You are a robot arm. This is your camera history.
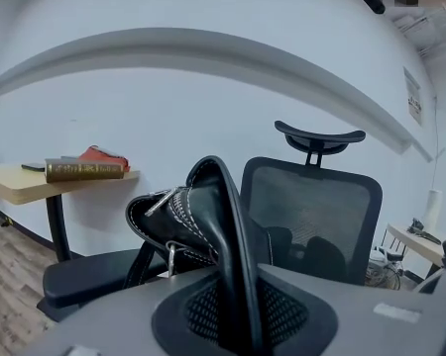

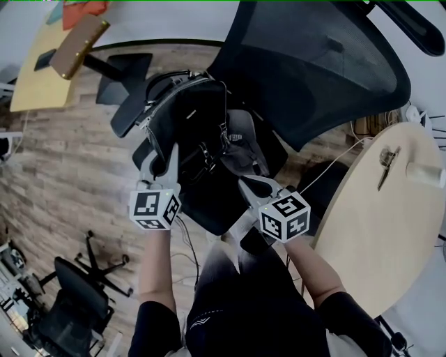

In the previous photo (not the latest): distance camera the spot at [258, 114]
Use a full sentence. Looking through the camera, the spot at [258, 114] is about 75.2 centimeters away.
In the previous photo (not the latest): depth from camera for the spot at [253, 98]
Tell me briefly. The depth of the spot at [253, 98] is 74.7 centimeters.
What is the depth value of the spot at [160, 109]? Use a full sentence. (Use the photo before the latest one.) In camera coordinates, the spot at [160, 109] has a depth of 72.3 centimeters.
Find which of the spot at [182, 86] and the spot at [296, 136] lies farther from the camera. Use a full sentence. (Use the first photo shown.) Out of the spot at [182, 86] and the spot at [296, 136], the one further from the camera is the spot at [182, 86].
